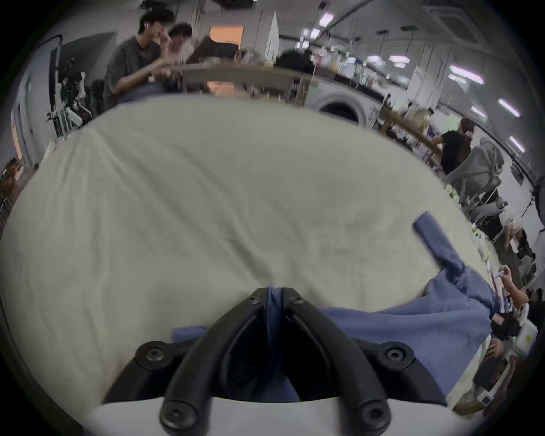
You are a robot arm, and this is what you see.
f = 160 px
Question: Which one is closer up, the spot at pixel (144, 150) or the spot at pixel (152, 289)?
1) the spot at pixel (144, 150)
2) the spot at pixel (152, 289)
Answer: 2)

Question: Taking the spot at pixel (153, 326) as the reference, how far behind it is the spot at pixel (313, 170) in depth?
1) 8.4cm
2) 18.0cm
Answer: 2)

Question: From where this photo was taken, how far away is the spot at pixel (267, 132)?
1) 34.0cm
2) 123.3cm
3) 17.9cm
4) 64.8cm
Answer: 1)

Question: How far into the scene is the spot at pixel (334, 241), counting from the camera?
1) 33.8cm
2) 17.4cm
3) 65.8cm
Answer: 2)

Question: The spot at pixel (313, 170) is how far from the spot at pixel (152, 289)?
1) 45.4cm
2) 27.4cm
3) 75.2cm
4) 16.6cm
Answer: 2)

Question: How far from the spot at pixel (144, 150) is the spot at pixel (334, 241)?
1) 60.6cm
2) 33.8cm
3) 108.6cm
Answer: 2)

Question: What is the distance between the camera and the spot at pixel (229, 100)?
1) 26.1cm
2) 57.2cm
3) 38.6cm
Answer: 2)

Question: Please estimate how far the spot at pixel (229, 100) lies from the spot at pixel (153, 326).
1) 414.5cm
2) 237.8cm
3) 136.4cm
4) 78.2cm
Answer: 4)

